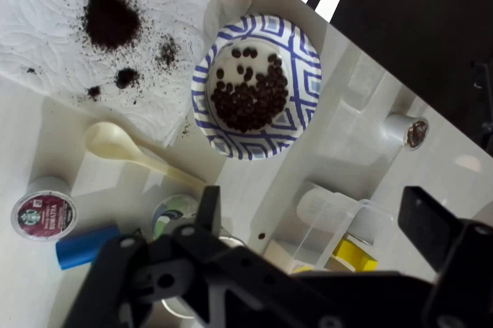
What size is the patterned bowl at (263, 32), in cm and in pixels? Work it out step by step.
Real span ≈ 14.7 cm
Edges: (217, 149), (296, 27)
Apparent span = sqrt((296 - 217)^2 + (149 - 27)^2) = 145 px
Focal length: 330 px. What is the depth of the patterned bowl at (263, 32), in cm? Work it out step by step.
Depth = focal length * real span / apparent span = 330 * 14.7 / 145 = 33.5 cm
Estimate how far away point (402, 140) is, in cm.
46.7
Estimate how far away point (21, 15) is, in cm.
27.2
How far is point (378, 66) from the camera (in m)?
0.446
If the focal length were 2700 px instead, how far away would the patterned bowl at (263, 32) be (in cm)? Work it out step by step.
Depth = focal length * real span / apparent span = 2700 * 14.7 / 145 = 273.7 cm
